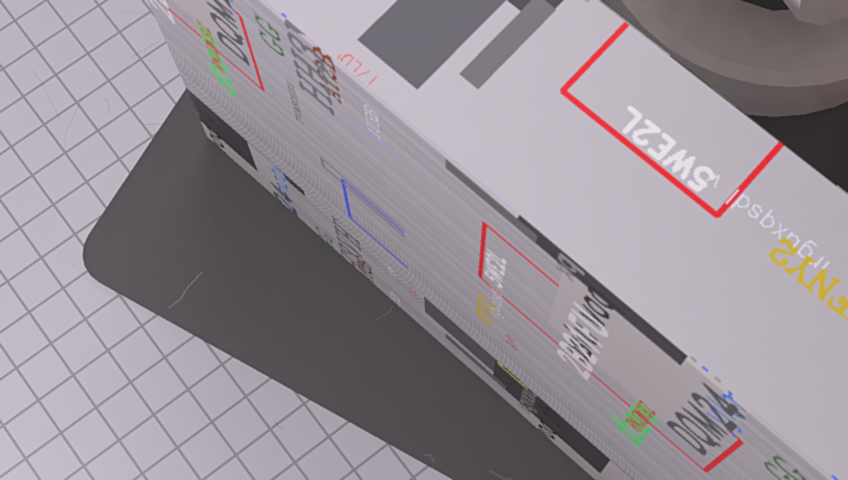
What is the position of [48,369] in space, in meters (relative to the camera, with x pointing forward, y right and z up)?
(0.491, -0.138, -0.048)

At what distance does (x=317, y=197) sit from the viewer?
1.485 feet

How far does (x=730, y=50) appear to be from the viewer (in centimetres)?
48.7

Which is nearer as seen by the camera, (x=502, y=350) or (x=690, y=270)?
(x=690, y=270)

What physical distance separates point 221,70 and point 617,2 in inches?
6.60

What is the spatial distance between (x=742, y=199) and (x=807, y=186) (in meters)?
0.015

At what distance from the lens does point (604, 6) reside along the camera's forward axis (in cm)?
32.3

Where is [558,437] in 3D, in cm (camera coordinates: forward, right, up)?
(46.4, 4.7, -6.9)

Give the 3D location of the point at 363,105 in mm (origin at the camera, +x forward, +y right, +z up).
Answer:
(329, -15, 33)

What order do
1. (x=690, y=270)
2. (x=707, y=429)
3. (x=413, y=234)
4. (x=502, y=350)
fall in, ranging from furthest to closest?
(x=502, y=350) → (x=413, y=234) → (x=707, y=429) → (x=690, y=270)

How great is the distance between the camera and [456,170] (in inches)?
12.34

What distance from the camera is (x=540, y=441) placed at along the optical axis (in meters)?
0.479

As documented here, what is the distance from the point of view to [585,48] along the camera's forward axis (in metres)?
0.319

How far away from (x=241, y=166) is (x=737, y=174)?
249mm

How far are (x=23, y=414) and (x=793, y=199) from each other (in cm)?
30.1

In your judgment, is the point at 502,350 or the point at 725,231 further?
the point at 502,350

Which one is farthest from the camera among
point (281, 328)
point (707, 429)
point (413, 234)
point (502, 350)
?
point (281, 328)

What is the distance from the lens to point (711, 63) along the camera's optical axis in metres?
0.488

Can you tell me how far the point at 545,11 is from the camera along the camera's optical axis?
12.71 inches

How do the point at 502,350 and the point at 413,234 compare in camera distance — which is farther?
the point at 502,350

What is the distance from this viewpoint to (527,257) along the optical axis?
32.5 cm

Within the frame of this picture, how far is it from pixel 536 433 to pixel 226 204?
0.476ft

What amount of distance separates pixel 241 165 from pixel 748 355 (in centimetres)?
26.3
